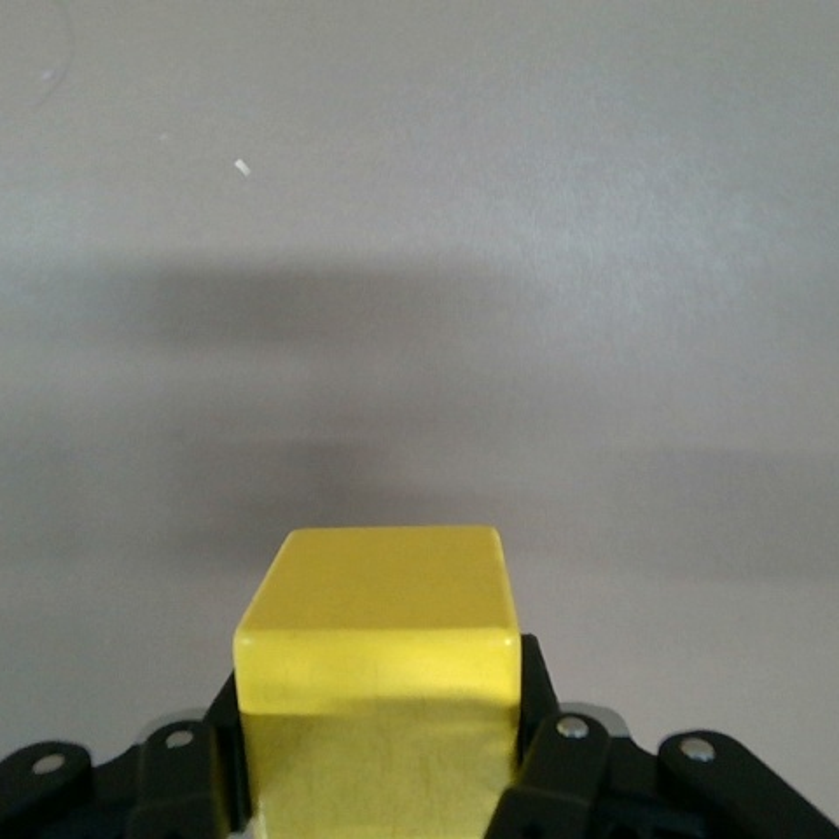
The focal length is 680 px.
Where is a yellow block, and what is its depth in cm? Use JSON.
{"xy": [376, 637], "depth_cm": 11.8}
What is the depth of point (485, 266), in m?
0.257
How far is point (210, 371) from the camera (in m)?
0.268
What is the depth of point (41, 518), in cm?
28.2
